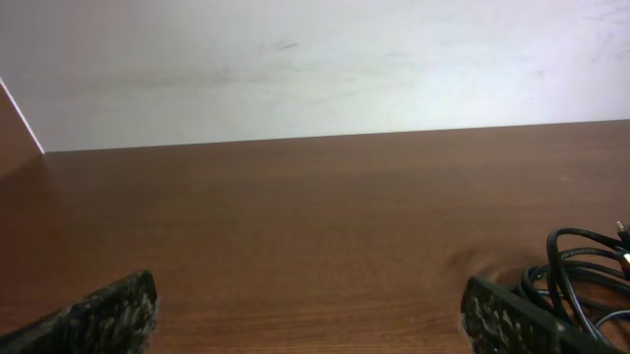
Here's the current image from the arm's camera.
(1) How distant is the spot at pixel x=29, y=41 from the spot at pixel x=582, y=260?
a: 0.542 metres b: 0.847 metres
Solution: b
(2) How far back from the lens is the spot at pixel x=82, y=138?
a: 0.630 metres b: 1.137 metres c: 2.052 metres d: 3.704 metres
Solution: a
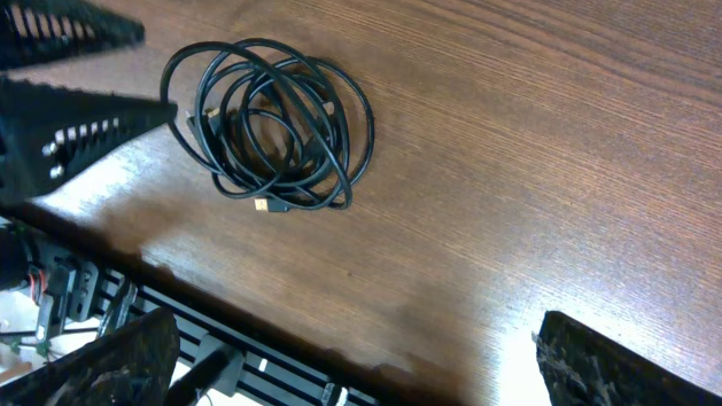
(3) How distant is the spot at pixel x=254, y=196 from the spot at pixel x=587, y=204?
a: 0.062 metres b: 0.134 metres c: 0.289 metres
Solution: c
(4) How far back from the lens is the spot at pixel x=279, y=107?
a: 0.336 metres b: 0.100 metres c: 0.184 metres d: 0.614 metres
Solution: a
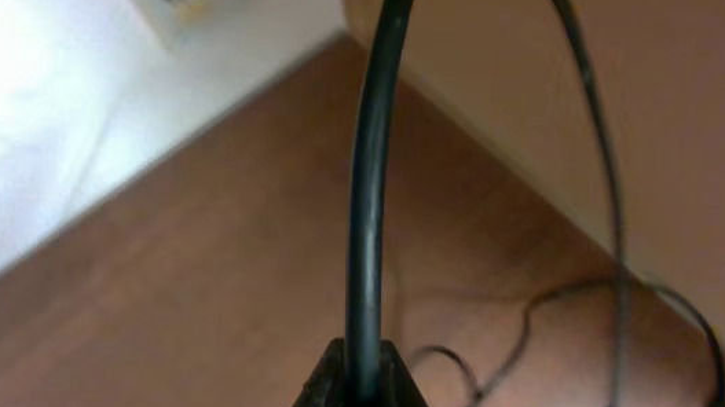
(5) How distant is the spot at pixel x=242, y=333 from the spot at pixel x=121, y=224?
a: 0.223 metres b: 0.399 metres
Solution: a
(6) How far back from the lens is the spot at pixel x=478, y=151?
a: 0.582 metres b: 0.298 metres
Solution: a
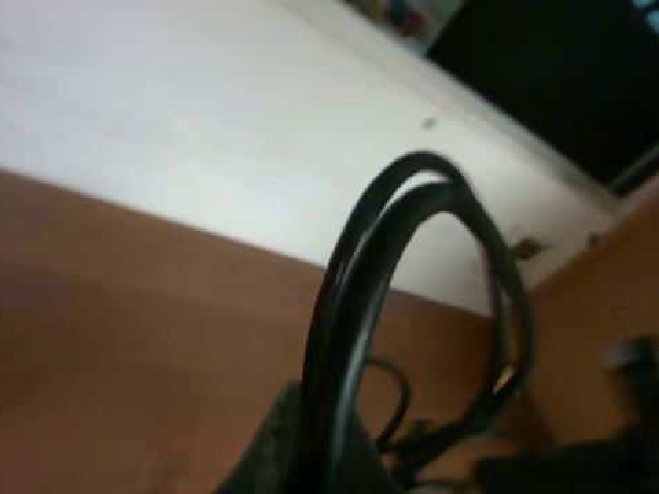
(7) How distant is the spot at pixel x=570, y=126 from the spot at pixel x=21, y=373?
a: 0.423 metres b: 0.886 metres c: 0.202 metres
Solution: b
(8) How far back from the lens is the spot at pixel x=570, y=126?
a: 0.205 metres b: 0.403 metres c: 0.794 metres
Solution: c
